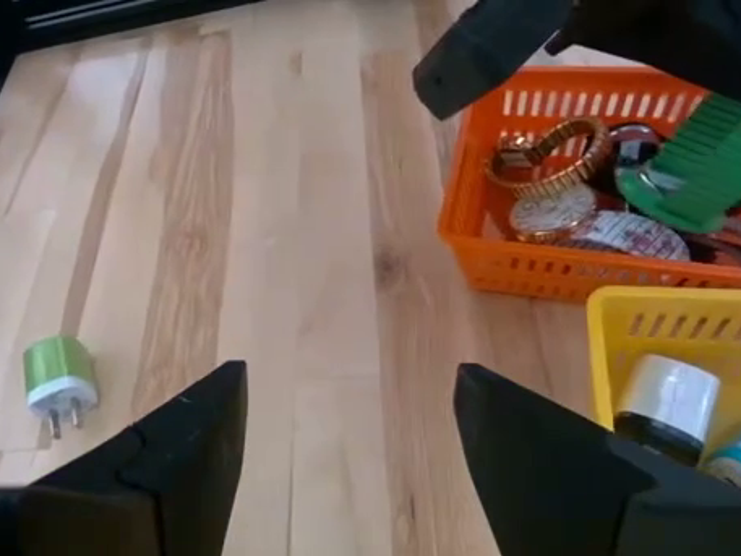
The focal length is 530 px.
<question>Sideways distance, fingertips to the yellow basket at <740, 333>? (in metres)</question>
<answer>right 0.155</answer>
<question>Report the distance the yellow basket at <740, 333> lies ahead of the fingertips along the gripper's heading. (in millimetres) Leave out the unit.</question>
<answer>85</answer>
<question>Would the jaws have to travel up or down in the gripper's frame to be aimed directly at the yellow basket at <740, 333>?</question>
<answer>down</answer>
